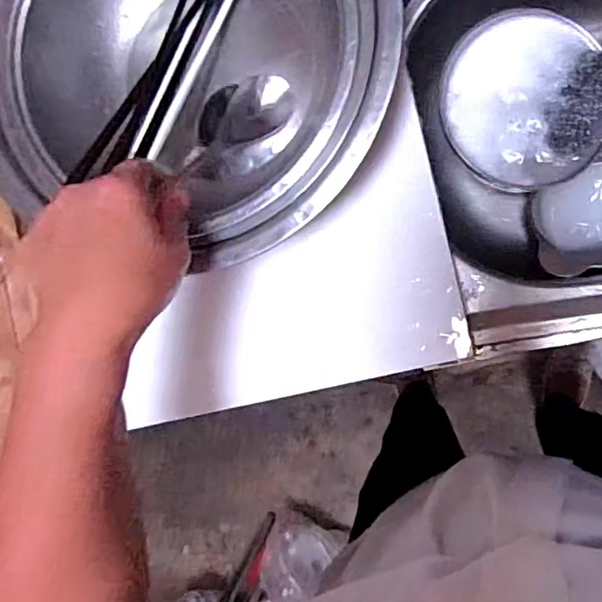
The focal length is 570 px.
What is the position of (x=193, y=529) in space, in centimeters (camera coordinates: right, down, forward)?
(-23.4, 54.6, 148.6)

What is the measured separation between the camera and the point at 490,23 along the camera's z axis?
0.466 meters

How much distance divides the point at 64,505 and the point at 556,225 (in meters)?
0.450

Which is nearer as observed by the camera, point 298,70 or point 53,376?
point 53,376

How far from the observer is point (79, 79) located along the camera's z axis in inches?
18.74

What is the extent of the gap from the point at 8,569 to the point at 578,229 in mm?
495

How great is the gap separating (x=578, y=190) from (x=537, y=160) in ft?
0.252

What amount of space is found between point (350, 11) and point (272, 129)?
0.377 feet

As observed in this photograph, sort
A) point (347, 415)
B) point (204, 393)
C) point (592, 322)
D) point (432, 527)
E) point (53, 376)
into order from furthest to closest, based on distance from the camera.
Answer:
1. point (347, 415)
2. point (204, 393)
3. point (592, 322)
4. point (432, 527)
5. point (53, 376)

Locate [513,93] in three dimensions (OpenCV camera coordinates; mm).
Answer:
(193, -187, 470)

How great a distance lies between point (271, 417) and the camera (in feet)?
4.437

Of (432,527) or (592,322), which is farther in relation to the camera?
(592,322)

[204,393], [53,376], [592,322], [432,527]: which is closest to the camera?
[53,376]

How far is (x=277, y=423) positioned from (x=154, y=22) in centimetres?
99.9

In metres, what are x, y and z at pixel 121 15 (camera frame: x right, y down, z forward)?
(-0.135, -0.228, 0.478)

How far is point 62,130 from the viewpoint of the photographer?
1.553 feet

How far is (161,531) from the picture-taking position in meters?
1.485

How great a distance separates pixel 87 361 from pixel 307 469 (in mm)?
1068

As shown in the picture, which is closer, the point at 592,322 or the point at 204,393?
the point at 592,322

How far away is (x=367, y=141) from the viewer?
36.1 centimetres

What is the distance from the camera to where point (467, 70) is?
479mm

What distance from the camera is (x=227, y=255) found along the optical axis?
39.6 cm

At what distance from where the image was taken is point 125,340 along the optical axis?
324 mm
